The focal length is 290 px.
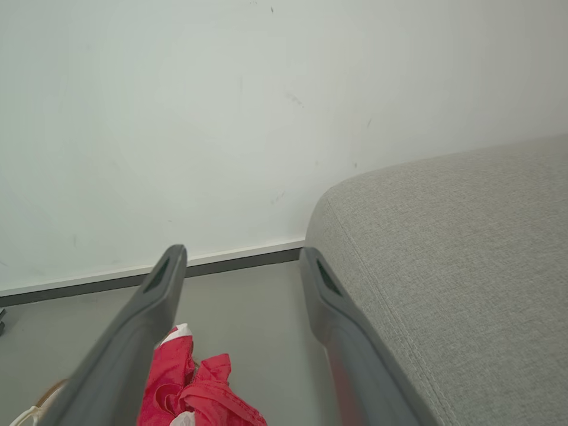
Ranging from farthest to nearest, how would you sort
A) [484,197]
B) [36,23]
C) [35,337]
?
[35,337] > [36,23] > [484,197]

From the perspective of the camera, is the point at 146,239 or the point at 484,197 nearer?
the point at 484,197

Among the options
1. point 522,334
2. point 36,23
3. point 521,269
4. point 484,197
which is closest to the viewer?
point 522,334

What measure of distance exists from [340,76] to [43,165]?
704 mm

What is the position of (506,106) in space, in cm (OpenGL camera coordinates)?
(50.0, 23.9, -71.0)

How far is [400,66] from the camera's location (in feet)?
2.088

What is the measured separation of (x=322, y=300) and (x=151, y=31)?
0.646m

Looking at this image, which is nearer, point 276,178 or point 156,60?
point 156,60

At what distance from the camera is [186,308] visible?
72.3 centimetres

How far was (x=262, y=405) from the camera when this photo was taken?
1.634 feet

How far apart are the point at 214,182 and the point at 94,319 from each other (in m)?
0.512

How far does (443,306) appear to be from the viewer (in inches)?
9.57

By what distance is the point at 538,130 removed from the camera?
74.5 cm

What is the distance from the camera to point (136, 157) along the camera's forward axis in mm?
642

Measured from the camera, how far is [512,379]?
0.186 metres

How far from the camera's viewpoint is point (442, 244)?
0.961 feet

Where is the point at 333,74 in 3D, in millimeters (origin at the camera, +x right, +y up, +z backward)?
(97, 284, -624)

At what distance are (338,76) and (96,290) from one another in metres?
0.876

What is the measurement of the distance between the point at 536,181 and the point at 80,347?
3.010ft

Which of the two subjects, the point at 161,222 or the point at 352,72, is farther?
the point at 161,222

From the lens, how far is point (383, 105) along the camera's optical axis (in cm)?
67.0

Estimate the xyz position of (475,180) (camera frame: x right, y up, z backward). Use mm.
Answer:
(225, 38, -368)

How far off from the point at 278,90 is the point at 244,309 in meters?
0.515
